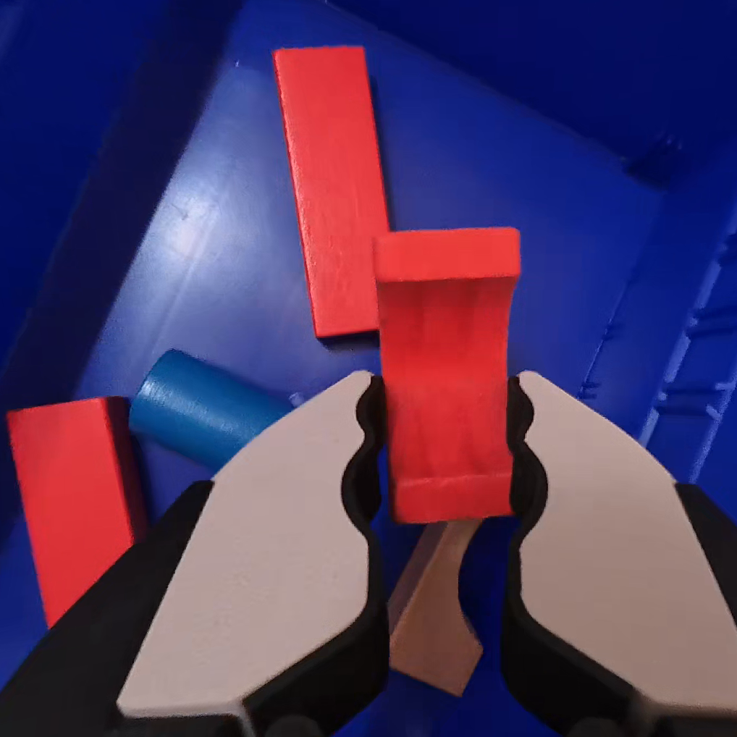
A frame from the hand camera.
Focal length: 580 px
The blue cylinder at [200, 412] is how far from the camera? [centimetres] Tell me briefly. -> The distance between the lens and the blue cylinder at [200, 412] is 17.9 centimetres.
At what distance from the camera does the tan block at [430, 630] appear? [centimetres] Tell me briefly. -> The tan block at [430, 630] lies at roughly 17.4 centimetres from the camera.
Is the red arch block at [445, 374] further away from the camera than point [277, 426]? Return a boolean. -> True
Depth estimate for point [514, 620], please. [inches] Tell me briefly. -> Point [514, 620] is at a depth of 2.7 inches.
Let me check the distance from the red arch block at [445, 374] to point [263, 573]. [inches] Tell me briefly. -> Straight-line distance, the red arch block at [445, 374] to point [263, 573]: 2.8 inches.
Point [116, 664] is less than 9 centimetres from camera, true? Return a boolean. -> True
